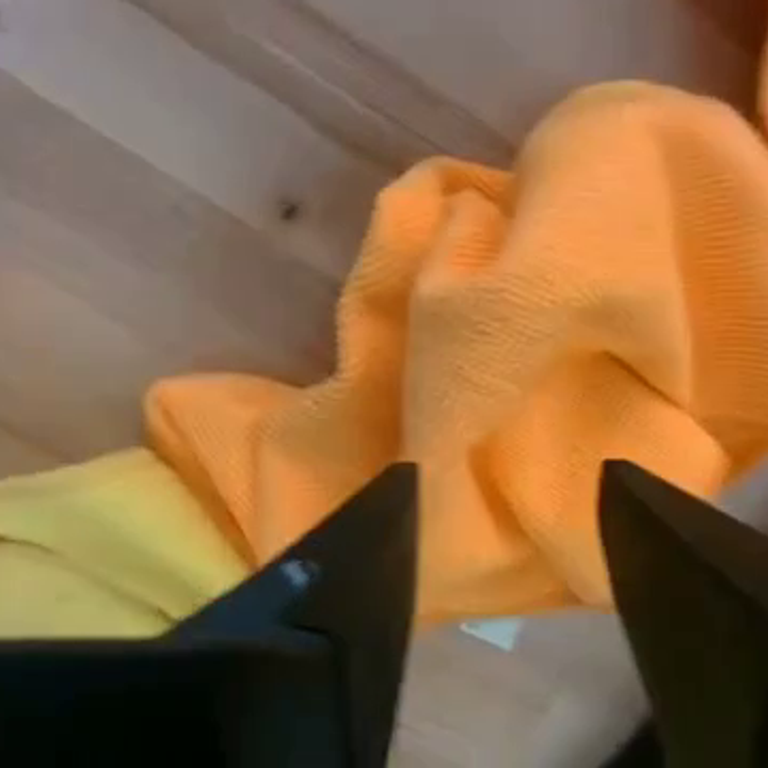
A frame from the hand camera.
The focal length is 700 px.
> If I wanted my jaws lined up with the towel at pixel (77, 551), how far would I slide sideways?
12.1 centimeters to the left
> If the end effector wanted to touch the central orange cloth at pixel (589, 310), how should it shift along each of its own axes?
1.4 centimeters to the right / 2.1 centimeters up / 3.5 centimeters forward
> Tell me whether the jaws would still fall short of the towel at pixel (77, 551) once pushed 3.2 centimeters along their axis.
yes
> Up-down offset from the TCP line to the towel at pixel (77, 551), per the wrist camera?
6.0 centimeters down
